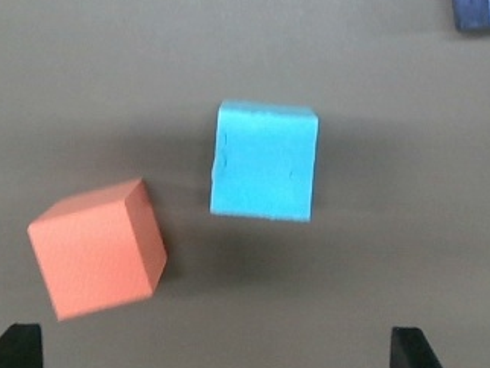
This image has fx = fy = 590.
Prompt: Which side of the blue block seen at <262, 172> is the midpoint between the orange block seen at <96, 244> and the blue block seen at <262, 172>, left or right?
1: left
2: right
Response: 1

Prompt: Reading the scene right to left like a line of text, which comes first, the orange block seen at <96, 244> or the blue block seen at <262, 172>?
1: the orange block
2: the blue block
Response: 2

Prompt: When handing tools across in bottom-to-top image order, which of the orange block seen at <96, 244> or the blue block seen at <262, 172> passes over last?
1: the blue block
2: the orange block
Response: 1

